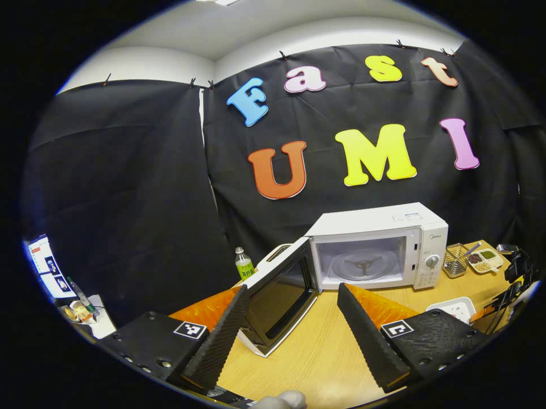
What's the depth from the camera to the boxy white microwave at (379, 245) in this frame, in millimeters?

about 535 millimeters

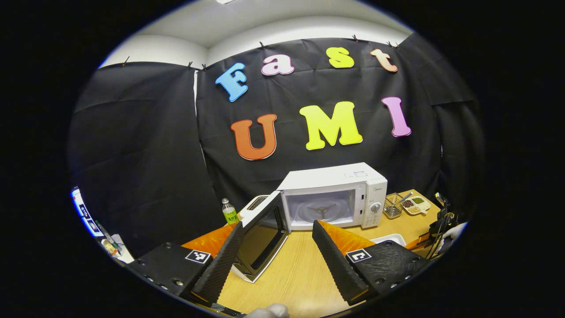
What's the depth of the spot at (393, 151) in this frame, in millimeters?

about 663 millimeters

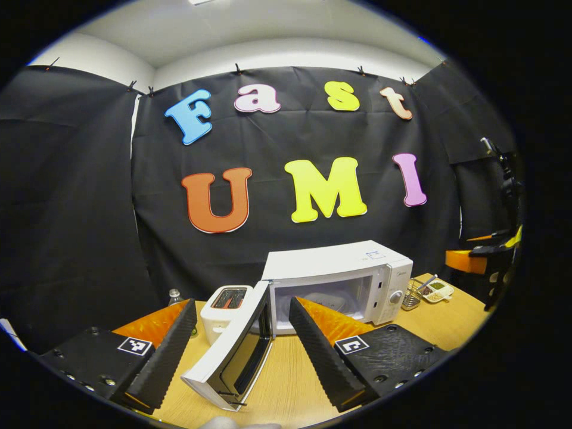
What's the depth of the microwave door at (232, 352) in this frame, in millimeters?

about 182 millimeters

